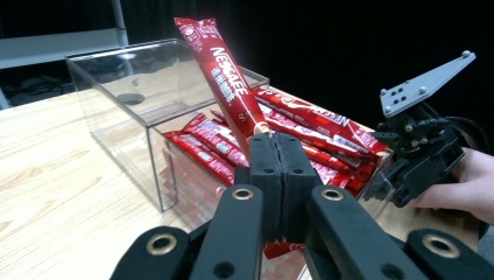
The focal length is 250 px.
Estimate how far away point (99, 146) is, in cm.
34.0
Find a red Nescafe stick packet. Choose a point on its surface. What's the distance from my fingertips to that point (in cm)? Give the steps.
Where the fingertips would meet: at (268, 157), depth ≈ 11.4 cm
Red Nescafe stick packet: at (323, 120), depth ≈ 23.2 cm
Forward = object depth - fingertip depth = 23.2 - 11.4 = 11.8 cm
Right of the fingertips ≈ 6.0 cm
Down from the fingertips ≈ -2.5 cm
Straight-line distance = √(forward² + right² + down²) = √(11.8² + 6.0² + (-2.5)²) = 13.5 cm
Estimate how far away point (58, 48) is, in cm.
140.7
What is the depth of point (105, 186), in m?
0.29
